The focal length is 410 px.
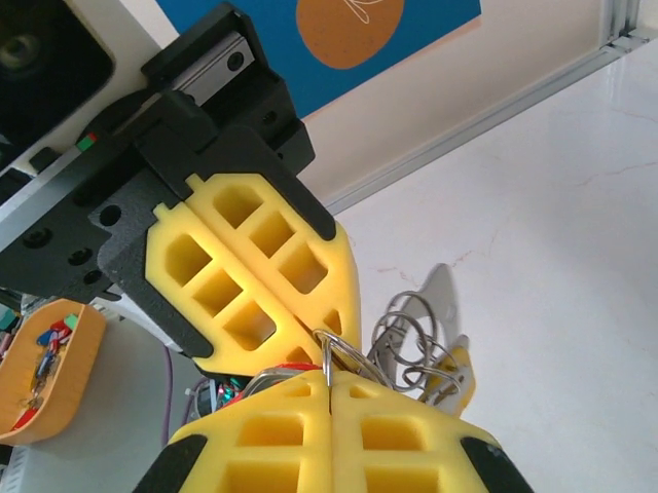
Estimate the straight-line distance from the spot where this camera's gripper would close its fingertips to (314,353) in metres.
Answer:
0.01

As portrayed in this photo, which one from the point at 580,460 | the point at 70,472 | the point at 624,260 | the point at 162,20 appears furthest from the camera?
the point at 70,472

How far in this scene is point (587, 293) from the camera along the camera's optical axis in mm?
435

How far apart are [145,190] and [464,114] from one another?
747 mm

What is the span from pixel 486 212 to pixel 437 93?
0.27 meters

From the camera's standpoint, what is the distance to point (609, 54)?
679 millimetres

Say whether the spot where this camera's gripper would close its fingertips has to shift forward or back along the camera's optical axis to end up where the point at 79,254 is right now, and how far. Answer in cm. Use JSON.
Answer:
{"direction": "forward", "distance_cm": 2.6}

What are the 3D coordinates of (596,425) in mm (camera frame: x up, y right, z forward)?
(-163, 245, 363)

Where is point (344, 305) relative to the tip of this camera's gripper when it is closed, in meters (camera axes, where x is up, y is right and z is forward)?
(0.019, 0.003, 0.009)

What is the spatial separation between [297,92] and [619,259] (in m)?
0.48

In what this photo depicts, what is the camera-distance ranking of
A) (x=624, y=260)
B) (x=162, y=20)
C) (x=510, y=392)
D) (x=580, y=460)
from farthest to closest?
(x=162, y=20) > (x=624, y=260) > (x=510, y=392) > (x=580, y=460)

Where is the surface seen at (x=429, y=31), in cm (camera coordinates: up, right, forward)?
(33.5, 15.9, 62.3)

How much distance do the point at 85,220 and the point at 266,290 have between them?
0.06 metres

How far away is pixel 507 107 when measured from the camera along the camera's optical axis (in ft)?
2.25

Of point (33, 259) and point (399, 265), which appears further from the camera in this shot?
point (399, 265)

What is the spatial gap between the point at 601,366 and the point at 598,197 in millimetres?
220

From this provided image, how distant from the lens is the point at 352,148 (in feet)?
2.38

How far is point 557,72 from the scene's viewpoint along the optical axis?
2.336ft

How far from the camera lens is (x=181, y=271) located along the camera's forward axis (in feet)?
0.34

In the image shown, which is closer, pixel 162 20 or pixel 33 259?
pixel 33 259

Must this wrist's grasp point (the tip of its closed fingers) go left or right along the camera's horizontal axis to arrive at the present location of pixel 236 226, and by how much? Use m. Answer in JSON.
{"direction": "left", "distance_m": 0.025}

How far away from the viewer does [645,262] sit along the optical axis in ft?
1.41

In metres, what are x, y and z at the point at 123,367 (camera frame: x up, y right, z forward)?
(-0.199, -0.335, 0.662)

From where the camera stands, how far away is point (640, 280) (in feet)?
1.38

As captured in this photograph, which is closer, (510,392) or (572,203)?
(510,392)

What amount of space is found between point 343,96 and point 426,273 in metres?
0.32

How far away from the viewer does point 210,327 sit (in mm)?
99
